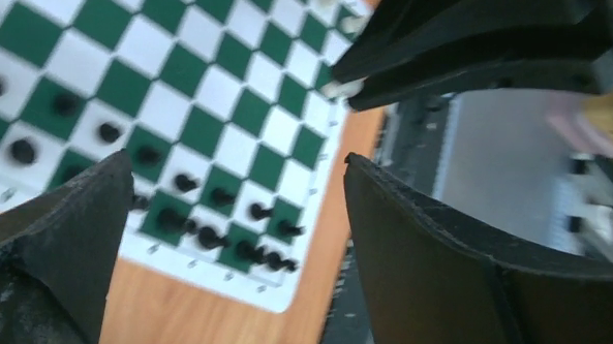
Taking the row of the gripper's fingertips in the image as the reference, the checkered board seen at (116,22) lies above it.
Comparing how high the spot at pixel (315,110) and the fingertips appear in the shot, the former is higher.
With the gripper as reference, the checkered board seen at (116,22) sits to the left.
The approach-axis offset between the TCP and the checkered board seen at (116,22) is 18 cm.
